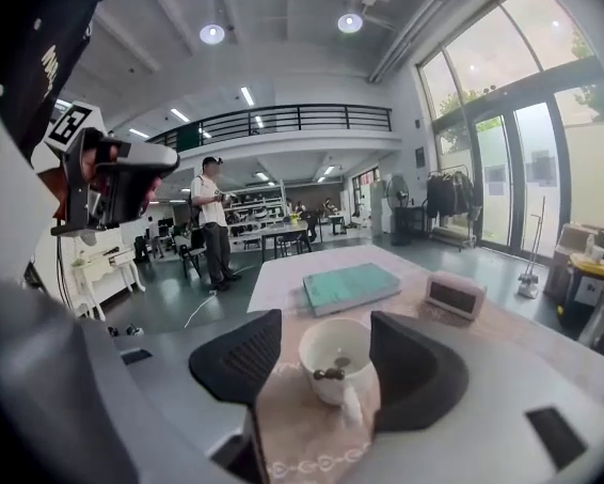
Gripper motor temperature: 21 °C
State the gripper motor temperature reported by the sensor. 21 °C
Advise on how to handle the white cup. Grip it gently and keep it upright.
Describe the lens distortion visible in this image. Wide-angle, fisheye-like curving
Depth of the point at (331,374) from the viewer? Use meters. 0.13
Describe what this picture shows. A gripper's two dark fingers are around a white cup on a table with a teal book and a small pale box-shaped device, while a person in a cap stands in a large, high-ceilinged room behind.
